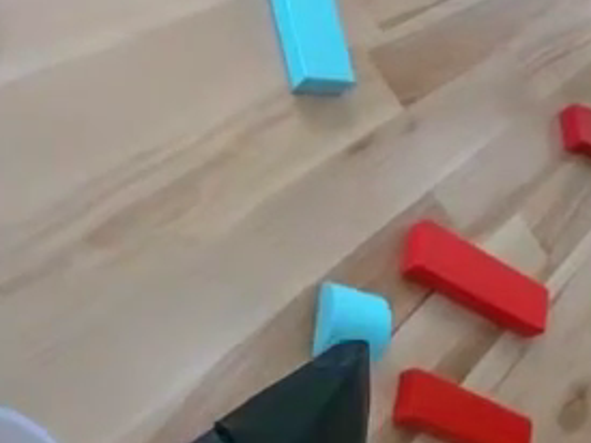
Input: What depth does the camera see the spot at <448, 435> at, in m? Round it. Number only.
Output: 0.32
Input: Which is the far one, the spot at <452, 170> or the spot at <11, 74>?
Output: spot at <452, 170>
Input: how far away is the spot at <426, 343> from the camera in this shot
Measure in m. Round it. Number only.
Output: 0.34
